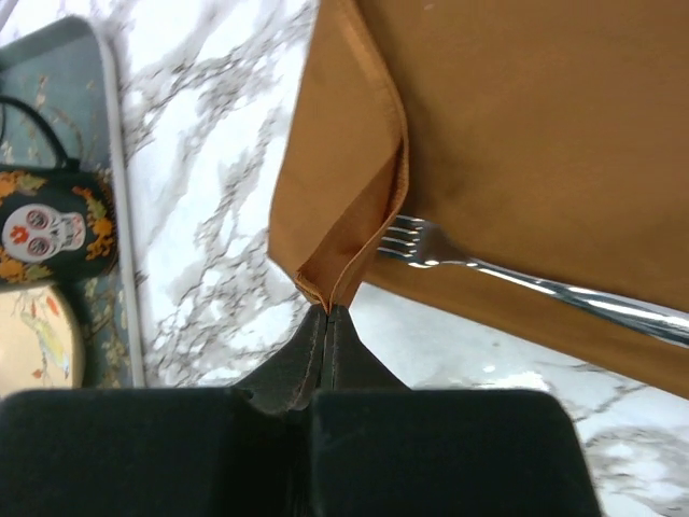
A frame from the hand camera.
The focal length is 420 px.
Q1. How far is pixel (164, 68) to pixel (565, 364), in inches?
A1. approximately 14 in

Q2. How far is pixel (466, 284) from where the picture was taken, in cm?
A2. approximately 23 cm

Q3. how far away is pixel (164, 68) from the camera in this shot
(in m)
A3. approximately 0.34 m

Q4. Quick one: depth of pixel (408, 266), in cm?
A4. approximately 25 cm

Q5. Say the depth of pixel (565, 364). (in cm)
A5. approximately 22 cm

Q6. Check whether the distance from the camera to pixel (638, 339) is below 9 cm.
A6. no

